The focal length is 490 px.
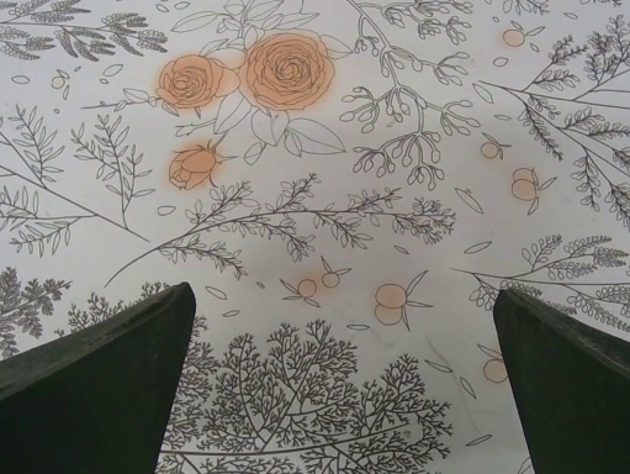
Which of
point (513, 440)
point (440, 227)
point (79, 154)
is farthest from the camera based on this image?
point (79, 154)

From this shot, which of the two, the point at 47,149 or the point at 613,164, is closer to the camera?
the point at 613,164

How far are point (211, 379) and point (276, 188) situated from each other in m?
0.07

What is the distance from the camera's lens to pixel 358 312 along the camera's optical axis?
0.17 meters

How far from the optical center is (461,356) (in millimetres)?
165

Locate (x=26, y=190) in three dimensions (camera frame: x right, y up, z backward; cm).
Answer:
(-11.4, 1.8, -19.8)

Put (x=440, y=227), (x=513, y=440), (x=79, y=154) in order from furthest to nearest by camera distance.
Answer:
(x=79, y=154) → (x=440, y=227) → (x=513, y=440)

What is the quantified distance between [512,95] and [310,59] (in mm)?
85

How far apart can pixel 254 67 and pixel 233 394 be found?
5.17 inches

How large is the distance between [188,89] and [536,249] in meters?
0.15

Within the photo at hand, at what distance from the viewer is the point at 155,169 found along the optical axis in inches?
7.72

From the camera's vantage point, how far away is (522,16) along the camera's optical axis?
0.20 meters

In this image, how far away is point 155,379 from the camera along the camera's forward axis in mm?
126

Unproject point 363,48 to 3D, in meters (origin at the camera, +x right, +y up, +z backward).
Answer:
(0.021, 0.080, -0.205)

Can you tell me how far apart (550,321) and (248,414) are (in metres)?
0.10

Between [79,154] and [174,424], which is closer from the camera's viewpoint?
[174,424]

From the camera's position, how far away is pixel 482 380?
16.2 centimetres

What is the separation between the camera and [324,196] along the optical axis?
0.19 meters

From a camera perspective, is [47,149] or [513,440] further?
[47,149]

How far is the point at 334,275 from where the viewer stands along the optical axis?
17.7 centimetres

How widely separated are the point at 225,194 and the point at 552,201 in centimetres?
12.6

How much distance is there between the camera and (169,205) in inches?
7.52

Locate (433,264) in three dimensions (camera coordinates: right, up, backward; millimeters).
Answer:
(43, -10, -175)
